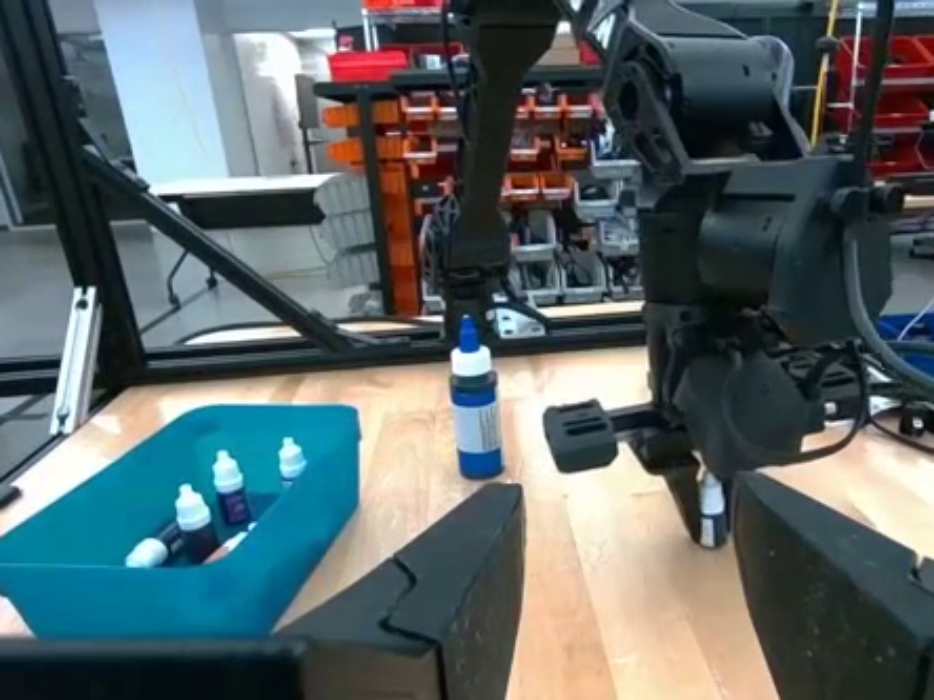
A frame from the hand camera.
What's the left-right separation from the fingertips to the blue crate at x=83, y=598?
For the fingers to line up with the blue crate at x=83, y=598, the hand should shift 23.4 cm to the left.
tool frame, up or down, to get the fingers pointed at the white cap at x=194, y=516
For pointing at the white cap at x=194, y=516, the required vertical shift in the gripper frame is down.
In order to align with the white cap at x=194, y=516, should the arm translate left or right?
To grasp the white cap at x=194, y=516, the jaws have to slide left.
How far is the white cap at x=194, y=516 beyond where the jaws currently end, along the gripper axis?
The fingertips would draw even with the white cap at x=194, y=516 after a forward move of 24.9 cm.
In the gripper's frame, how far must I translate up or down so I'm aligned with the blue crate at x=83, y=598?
The gripper's vertical error to the blue crate at x=83, y=598, expressed in its own frame, is 14.7 cm down.
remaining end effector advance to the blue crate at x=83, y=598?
In the gripper's forward direction, the gap from the tips to the blue crate at x=83, y=598 measures 15.9 cm.
